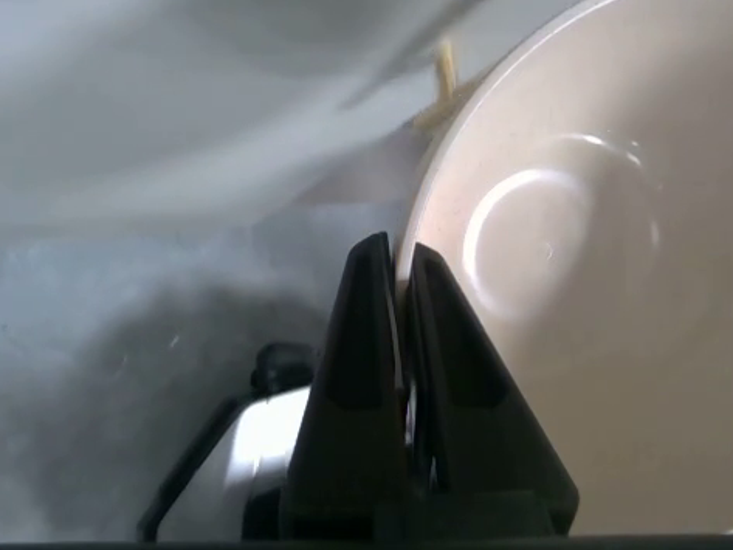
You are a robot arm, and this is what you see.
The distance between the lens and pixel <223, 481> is 52.9 centimetres.
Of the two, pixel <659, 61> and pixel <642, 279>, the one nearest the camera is pixel <659, 61>.
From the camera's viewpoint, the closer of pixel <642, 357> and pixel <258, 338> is pixel <642, 357>.
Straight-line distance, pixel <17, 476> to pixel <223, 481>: 30.1 centimetres.
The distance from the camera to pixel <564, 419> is 16.1 centimetres.
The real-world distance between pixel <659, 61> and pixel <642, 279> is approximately 6.9 centimetres.
